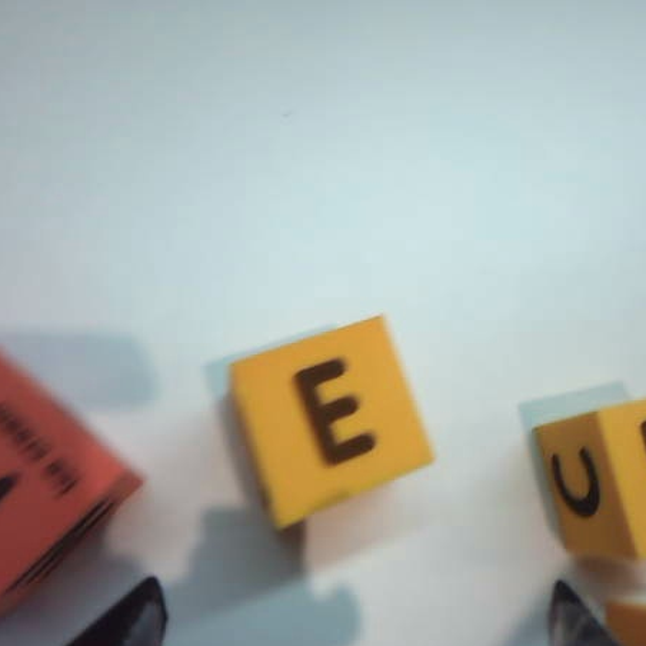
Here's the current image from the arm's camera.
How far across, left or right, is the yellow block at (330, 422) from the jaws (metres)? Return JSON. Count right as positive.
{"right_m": -0.018}
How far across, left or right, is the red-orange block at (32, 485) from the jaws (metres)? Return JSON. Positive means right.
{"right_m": -0.092}
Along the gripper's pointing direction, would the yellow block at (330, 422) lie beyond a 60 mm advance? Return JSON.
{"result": true}
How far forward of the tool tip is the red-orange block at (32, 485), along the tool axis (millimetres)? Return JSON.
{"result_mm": 65}
